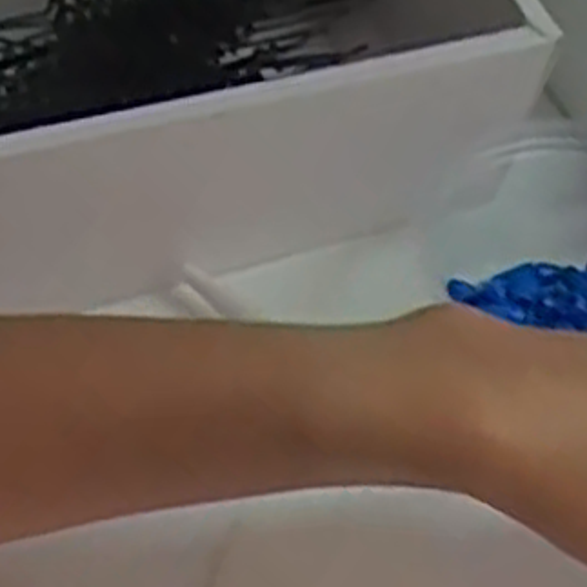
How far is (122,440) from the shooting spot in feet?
0.905

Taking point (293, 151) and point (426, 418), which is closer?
point (426, 418)

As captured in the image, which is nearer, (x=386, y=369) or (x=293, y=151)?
(x=386, y=369)

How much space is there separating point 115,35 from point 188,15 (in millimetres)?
30

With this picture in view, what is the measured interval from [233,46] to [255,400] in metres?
0.260

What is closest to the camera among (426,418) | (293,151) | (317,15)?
(426,418)

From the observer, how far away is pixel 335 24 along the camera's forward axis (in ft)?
1.620

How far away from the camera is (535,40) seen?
409 mm

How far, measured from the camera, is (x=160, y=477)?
0.942ft

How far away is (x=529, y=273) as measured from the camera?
44.4cm

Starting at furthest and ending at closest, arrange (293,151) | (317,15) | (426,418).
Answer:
1. (317,15)
2. (293,151)
3. (426,418)

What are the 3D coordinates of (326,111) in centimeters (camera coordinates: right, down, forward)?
(1.0, -5.8, 39.9)

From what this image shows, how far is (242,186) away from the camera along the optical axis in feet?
1.366

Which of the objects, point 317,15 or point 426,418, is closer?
point 426,418

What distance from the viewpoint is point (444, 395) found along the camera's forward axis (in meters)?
0.262

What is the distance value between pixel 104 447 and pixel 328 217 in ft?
0.579

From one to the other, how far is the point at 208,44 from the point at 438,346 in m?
0.243

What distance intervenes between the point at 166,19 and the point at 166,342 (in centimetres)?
23.4

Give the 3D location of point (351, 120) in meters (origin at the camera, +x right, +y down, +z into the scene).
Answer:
(0.019, -0.056, 0.406)

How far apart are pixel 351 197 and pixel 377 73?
0.050 meters

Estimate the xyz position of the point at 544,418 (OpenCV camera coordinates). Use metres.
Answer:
(0.054, 0.027, 0.261)

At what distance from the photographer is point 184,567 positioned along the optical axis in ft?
1.211

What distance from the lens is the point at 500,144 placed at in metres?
0.435
